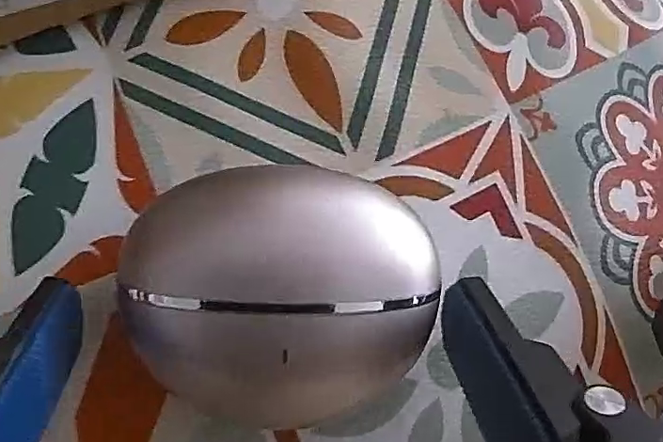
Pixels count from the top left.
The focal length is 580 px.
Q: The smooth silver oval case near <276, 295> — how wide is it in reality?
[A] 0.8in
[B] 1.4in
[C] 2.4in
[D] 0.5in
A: [C] 2.4in
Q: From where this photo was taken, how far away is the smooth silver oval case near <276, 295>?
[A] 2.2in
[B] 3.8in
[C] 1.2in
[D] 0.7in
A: [B] 3.8in
